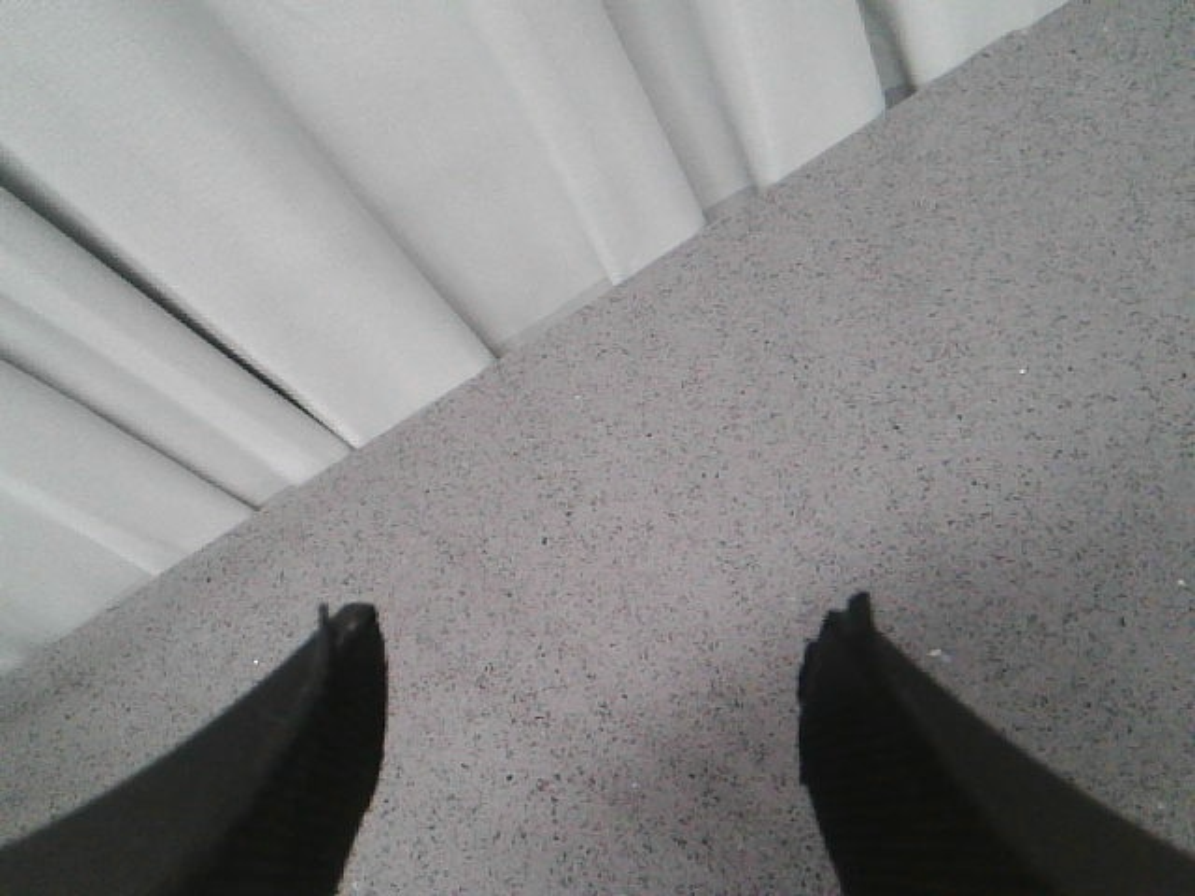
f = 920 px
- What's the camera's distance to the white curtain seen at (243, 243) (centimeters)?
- ~44 centimeters
